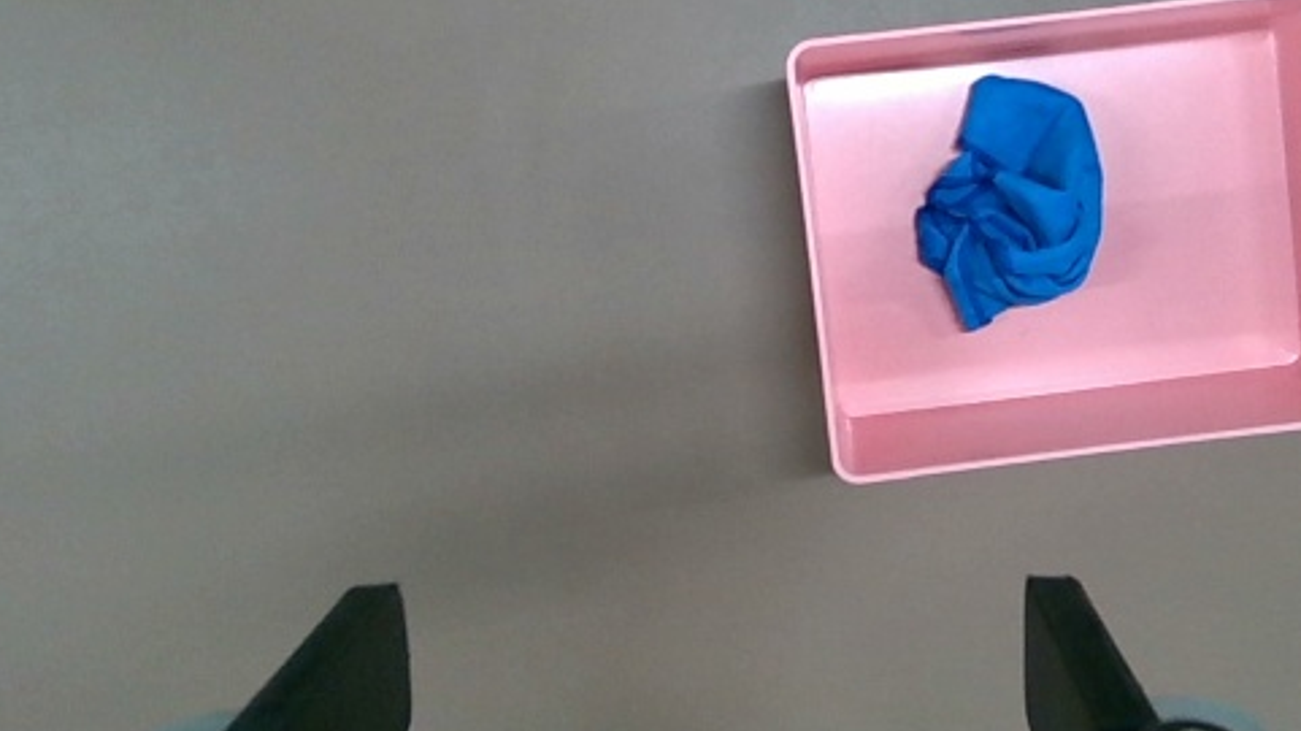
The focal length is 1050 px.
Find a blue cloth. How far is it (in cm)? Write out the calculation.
Position in the image: (1010, 220)
Endpoints: (965, 325), (1068, 95)
Span in pixels = sqrt((1068 - 965)^2 + (325 - 95)^2) = 252 px
Real span: about 15.1 cm
Distance = focal length * real span / span in pixels = 1050 * 15.1 / 252 = 62.9 cm
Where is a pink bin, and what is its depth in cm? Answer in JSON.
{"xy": [1240, 307], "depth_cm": 65.8}
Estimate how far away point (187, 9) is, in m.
0.642
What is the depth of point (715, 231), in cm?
65.4
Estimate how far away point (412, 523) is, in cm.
66.7
